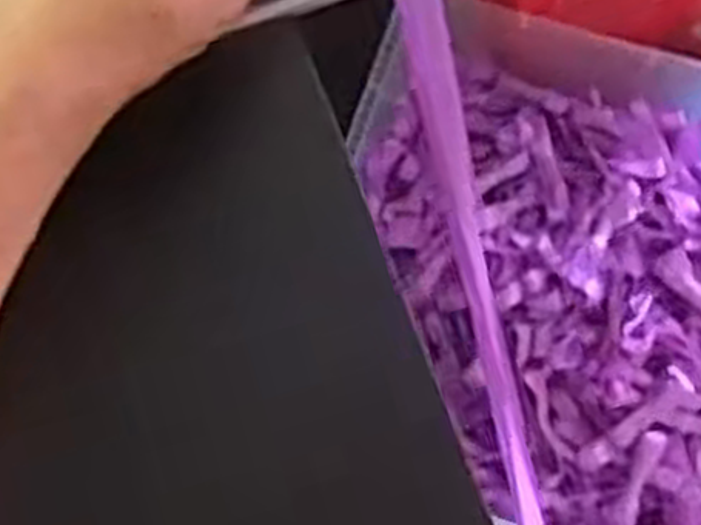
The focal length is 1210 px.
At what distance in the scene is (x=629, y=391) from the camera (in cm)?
67.7

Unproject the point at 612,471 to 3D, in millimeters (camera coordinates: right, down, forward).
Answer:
(144, 116, 683)

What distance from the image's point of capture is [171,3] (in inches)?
10.60

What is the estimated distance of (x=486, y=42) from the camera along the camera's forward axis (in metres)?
0.772

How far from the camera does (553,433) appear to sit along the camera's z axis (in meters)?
0.669

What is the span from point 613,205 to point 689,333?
8.4cm

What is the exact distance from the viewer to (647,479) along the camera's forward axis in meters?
0.671

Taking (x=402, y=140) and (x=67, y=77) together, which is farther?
(x=402, y=140)

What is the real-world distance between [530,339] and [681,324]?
3.55 inches

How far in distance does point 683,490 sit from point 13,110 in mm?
527

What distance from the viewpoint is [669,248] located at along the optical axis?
704mm

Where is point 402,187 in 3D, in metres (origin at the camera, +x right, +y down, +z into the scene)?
(0.030, -0.044, 0.713)

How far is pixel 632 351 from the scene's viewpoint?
2.203 ft

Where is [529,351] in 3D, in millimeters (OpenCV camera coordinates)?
(98, 49, 676)

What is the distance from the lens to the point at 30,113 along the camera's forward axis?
252mm

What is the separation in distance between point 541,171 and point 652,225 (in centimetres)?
7.0

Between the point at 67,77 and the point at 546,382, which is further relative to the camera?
the point at 546,382

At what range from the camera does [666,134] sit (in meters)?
0.751

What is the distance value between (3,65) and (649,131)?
1.793 ft

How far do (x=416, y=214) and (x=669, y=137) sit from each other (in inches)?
6.62
